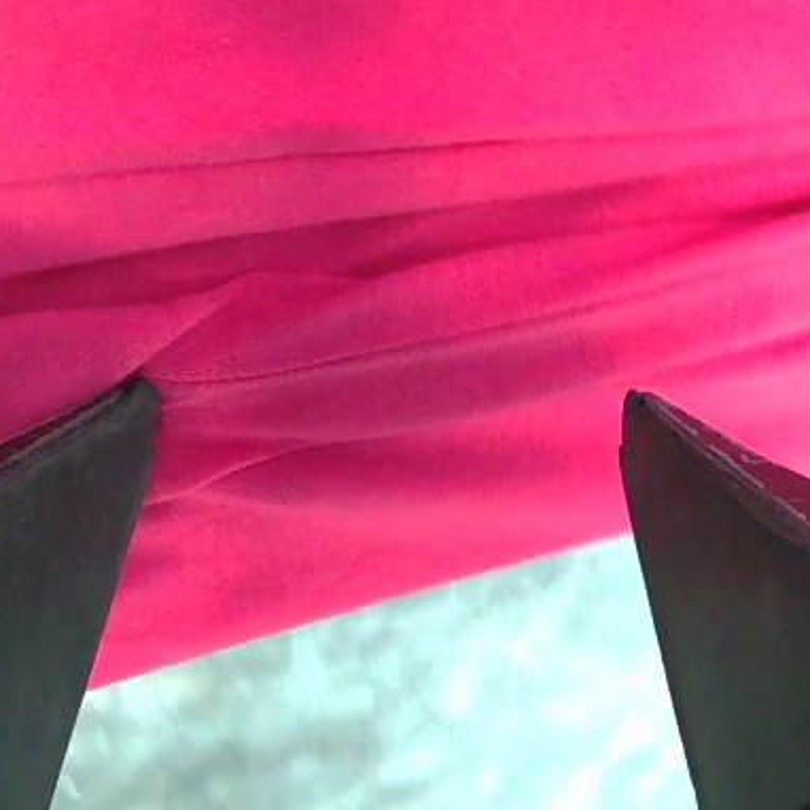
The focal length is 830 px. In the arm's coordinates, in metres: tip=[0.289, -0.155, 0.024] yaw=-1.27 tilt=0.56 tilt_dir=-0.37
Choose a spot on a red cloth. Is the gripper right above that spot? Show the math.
Red cloth: at (416, 111)
Spot straight below the gripper: (355, 366)
Gap right in the image ≈ 0.015 m
Gap up in the image ≈ 0.048 m
Image right, in the arm's axes = (cos(yaw), sin(yaw)) = (cos(-1.27), sin(-1.27)) = (0.296, -0.955)
Image up, in the arm's axes = (-sin(yaw), cos(yaw)) = (0.955, 0.296)
Move = gap right × image right + gap up × image up = 0.015 × (0.296, -0.955) + 0.048 × (0.955, 0.296) = (0.050, 0.000) m
Goal = tip + move = (0.289, -0.155) + (0.050, 0.000) = (0.339, -0.155) m
Distance to move = √(0.050² + 0.000²) = 0.050 m
Lined up (within 0.02 m)? 0.050 ≥ 0.02, so no
